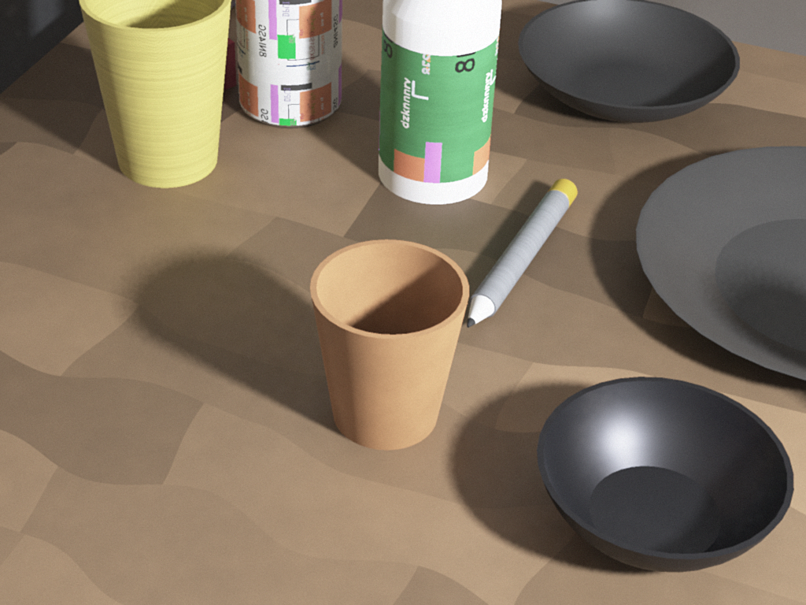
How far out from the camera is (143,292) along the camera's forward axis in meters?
0.843

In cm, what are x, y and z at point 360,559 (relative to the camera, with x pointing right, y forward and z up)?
(-2.0, 69.9, -11.7)

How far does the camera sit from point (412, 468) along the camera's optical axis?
74.5 cm

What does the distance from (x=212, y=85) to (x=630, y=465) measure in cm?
33.3

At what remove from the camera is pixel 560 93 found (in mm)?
966

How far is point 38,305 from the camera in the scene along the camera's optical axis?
83.2 cm

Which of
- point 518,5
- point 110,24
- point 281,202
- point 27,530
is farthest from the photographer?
point 518,5

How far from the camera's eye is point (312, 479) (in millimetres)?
737

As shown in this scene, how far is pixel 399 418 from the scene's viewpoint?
2.418 ft

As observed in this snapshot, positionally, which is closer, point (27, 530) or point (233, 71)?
point (27, 530)

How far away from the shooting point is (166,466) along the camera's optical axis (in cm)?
74.0

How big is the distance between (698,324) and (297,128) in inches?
12.12

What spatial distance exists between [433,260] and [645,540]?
16.7cm

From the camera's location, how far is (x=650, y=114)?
0.955 m

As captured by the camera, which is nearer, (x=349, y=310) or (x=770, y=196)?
(x=349, y=310)

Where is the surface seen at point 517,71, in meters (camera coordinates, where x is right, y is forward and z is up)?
(0.078, 1.042, 0.157)

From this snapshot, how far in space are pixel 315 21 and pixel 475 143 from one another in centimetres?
12.6
